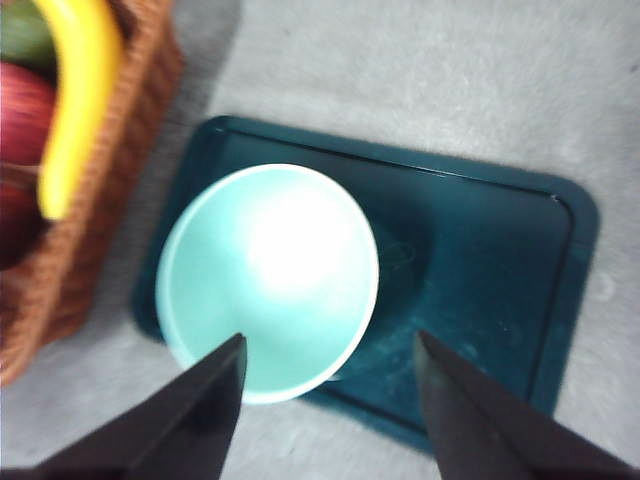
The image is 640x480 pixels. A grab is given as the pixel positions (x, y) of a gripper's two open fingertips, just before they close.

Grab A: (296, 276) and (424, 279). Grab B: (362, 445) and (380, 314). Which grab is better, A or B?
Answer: A

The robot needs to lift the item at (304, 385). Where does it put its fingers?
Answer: [[296, 253], [325, 167]]

